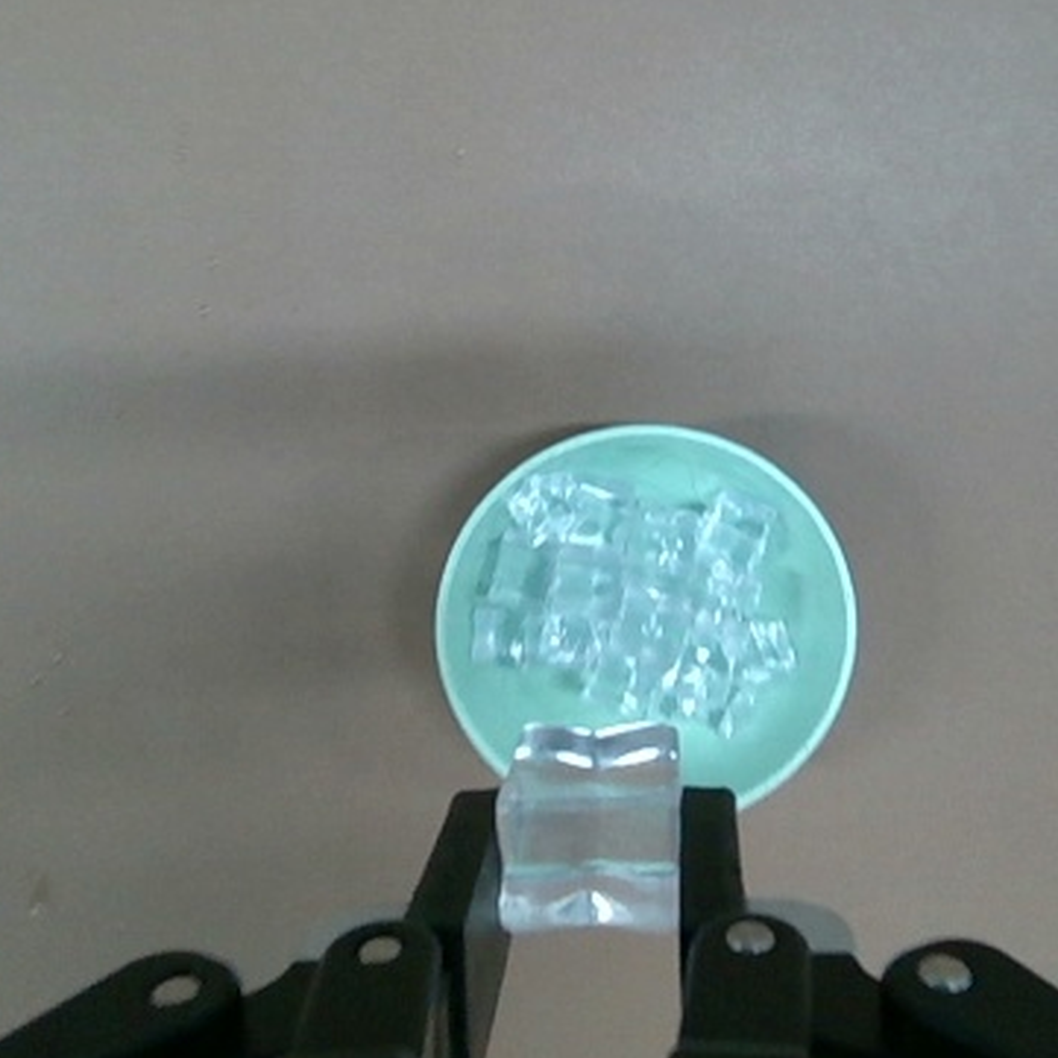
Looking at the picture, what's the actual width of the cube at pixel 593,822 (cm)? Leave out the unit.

2.3

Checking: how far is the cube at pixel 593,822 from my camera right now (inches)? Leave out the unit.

5.8

